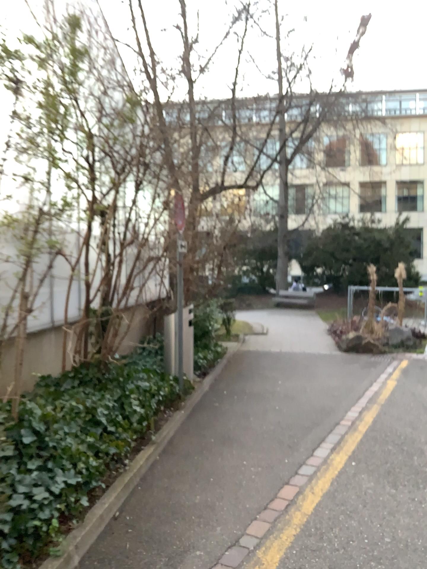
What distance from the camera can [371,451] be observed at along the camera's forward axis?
3943 millimetres

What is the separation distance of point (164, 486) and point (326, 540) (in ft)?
3.74

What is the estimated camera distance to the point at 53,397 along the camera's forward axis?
3.81 metres

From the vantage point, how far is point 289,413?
4.87 metres

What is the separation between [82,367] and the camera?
4504 millimetres

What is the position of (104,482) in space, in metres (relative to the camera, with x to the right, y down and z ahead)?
(-0.71, 1.34, 3.13)

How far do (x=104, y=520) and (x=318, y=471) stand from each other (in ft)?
5.36

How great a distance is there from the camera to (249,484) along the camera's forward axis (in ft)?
11.0

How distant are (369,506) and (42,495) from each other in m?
2.00

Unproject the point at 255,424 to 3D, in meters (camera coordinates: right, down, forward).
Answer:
(0.41, 1.40, 4.56)

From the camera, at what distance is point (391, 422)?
459cm

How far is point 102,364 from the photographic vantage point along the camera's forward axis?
15.2 feet

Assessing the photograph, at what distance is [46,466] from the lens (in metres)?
2.71

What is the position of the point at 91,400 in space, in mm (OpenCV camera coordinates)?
(-990, 993, 3885)

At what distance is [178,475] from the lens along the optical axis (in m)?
3.45

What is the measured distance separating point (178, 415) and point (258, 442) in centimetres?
90
